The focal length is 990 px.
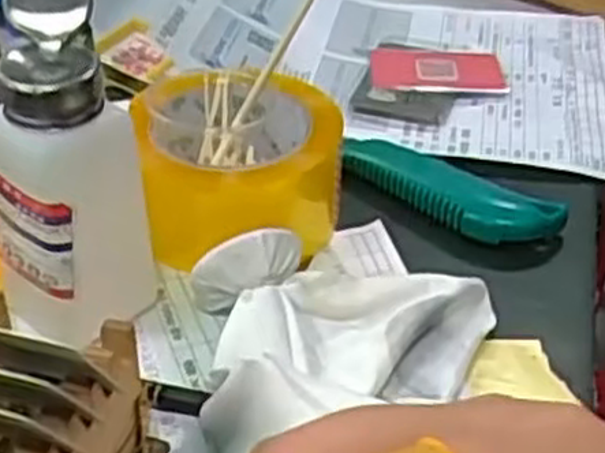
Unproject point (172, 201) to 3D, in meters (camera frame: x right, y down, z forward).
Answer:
(-0.060, -0.012, 0.461)

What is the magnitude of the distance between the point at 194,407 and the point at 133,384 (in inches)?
2.50

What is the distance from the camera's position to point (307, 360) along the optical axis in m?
0.41

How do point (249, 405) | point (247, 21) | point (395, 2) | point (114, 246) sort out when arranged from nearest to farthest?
1. point (249, 405)
2. point (114, 246)
3. point (247, 21)
4. point (395, 2)

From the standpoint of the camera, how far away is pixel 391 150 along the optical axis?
0.54m

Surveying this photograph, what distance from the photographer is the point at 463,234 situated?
49.8 centimetres

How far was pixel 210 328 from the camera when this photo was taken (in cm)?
45.0

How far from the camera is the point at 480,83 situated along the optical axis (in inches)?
24.32

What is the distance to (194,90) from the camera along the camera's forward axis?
505 millimetres

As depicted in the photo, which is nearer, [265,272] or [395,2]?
[265,272]

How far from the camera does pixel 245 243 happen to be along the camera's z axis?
430 millimetres

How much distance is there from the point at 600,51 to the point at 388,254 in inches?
10.80

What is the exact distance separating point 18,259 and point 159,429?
0.09 meters

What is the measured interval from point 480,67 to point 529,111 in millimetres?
53

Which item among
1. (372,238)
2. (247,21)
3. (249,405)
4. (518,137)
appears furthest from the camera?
(247,21)

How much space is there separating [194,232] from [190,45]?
15.4 cm

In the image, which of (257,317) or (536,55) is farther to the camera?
(536,55)

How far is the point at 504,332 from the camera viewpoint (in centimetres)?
45.2

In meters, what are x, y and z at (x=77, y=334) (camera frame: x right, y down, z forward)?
(-0.096, 0.046, 0.427)

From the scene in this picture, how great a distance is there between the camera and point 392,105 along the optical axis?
596mm

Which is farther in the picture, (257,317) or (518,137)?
(518,137)

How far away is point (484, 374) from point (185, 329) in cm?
13.5

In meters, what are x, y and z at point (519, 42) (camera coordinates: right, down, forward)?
(0.148, -0.125, 0.666)
